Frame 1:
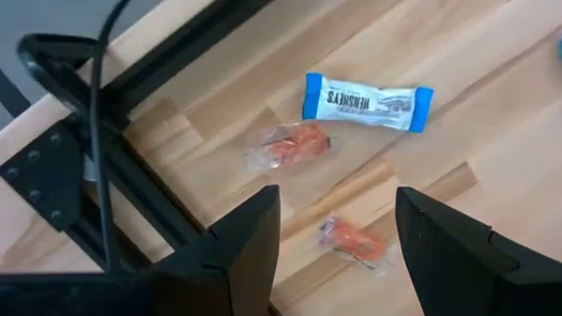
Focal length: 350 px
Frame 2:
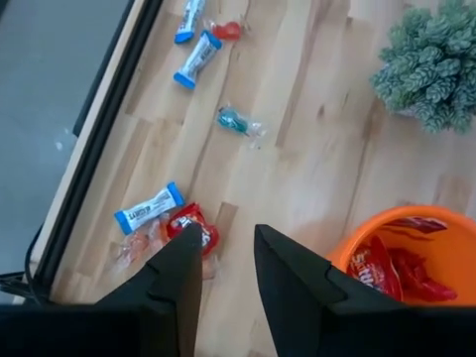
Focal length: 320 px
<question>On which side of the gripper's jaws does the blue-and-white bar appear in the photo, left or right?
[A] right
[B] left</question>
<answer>[B] left</answer>
